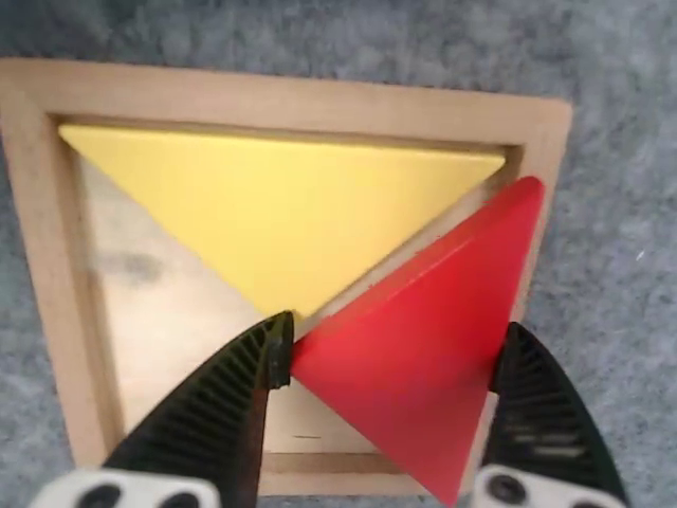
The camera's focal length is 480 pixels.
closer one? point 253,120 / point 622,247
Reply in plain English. Point 253,120.
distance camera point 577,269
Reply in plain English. Roughly 5.3 inches.
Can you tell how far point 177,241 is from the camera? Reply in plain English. Depth: 4.7 inches.
